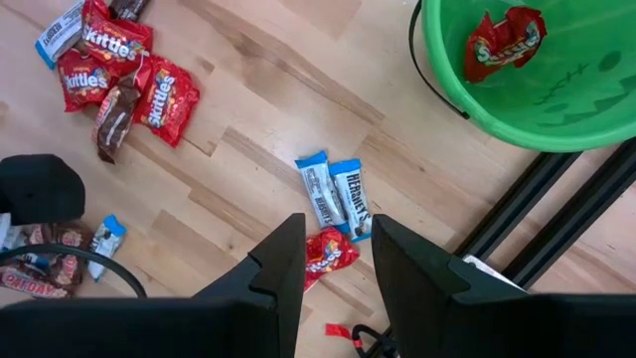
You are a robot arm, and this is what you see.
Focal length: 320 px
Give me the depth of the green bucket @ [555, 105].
24.7 cm

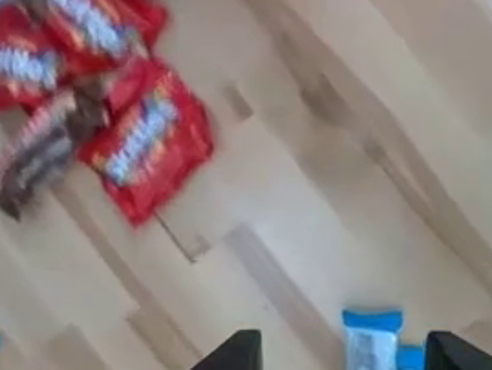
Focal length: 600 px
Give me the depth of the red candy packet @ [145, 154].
34.9 cm

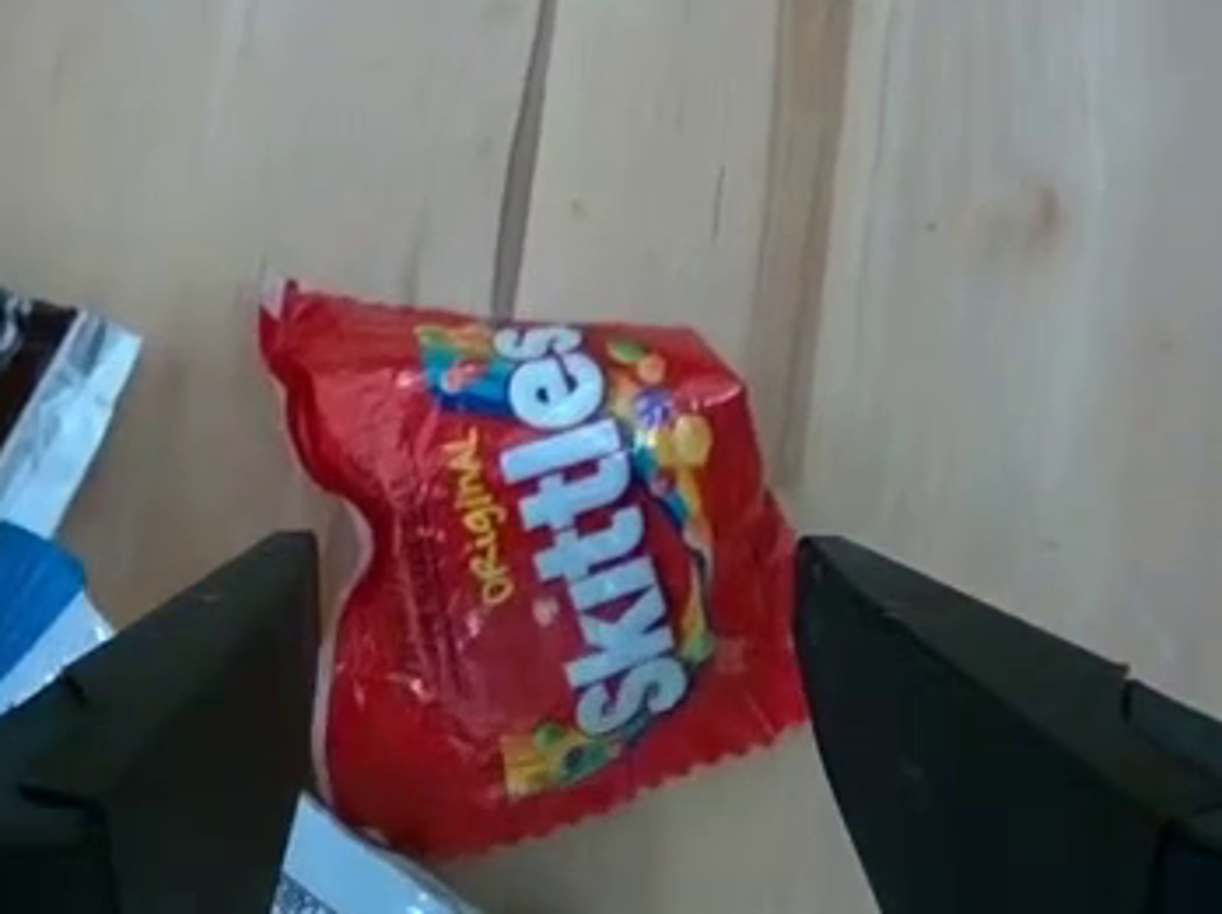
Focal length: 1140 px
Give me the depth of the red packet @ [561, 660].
12.8 cm

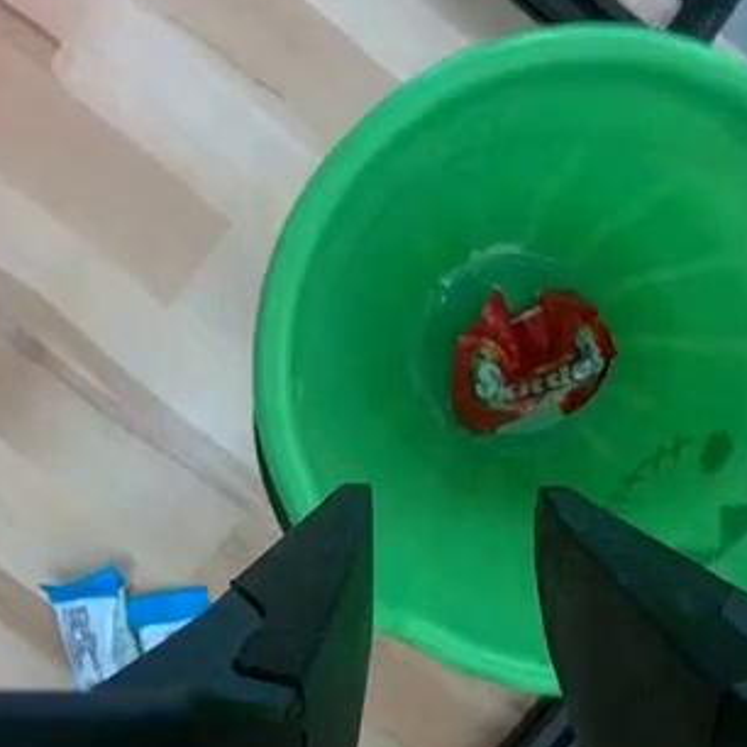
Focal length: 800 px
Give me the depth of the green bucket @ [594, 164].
25.4 cm

